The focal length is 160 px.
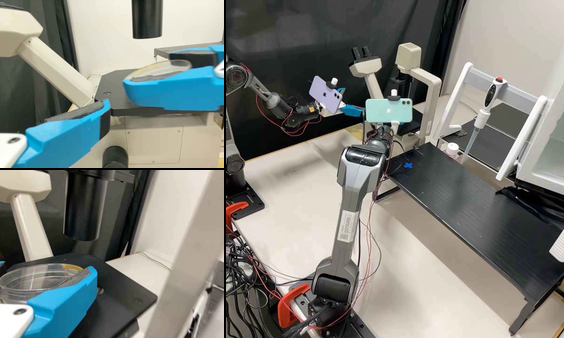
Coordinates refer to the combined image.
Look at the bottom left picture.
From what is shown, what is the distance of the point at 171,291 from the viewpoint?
13.5 cm

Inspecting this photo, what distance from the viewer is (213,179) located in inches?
4.17

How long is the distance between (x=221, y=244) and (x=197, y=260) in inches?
0.75

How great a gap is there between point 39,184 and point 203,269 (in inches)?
12.04

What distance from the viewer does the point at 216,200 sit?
0.342ft

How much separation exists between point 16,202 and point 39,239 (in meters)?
0.07

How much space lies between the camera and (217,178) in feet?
0.34

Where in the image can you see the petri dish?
(33, 275)

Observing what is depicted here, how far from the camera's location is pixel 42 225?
11.49 inches

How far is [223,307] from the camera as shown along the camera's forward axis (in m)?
0.16

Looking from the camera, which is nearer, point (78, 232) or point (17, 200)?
point (78, 232)

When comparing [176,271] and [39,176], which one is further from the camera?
[39,176]

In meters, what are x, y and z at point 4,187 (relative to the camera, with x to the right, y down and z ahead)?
(-0.172, -0.107, 0.255)

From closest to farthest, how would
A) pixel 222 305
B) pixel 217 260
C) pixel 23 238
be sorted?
pixel 217 260 < pixel 222 305 < pixel 23 238

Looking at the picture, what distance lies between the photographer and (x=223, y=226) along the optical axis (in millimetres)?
104

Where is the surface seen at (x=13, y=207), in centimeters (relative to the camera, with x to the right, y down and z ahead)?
(-16.9, -8.0, 27.5)

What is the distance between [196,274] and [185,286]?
14 millimetres

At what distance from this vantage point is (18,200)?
0.27m
